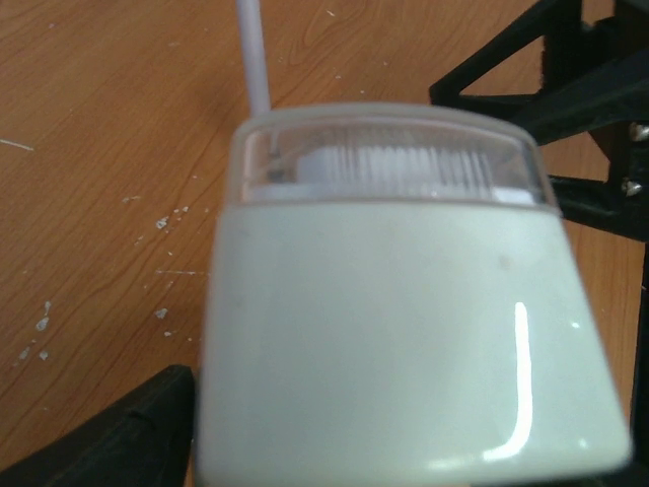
The real-world distance between pixel <35, 38> and pixel <175, 379> is approximately 31.2 centimetres.
The camera sees pixel <35, 38> at a depth of 27.8 centimetres.
Pixel <345, 185> has a depth from the camera of 6.5 centimetres.
Between pixel <175, 379> and pixel <37, 370>, the one that lies farther from the camera is pixel <37, 370>.
The distance from the camera to pixel <362, 86> comes out to 32.1 centimetres.
The Euclidean distance from pixel <452, 74> to pixel <362, 86> measures 12.9 centimetres.
Pixel <28, 47> is at a depth of 27.4 centimetres.
